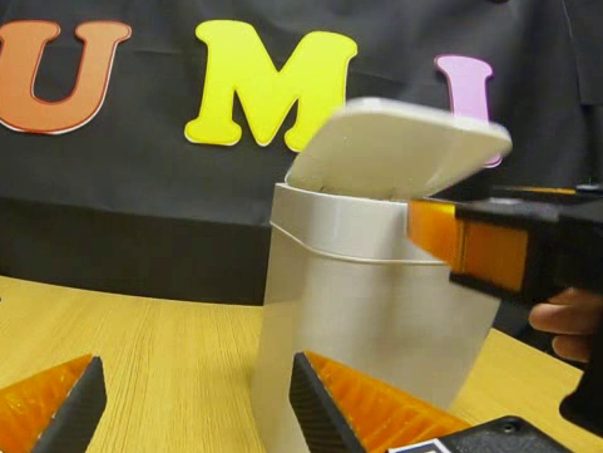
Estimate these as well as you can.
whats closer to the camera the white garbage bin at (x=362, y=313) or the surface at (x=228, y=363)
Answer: white garbage bin at (x=362, y=313)
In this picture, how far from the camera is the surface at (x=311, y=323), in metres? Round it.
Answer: 0.27
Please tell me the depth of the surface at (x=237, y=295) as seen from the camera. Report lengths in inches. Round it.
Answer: 29
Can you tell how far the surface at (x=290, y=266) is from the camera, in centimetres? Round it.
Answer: 31
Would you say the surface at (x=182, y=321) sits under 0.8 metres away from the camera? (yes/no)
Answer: yes
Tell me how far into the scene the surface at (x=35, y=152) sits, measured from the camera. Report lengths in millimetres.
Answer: 607
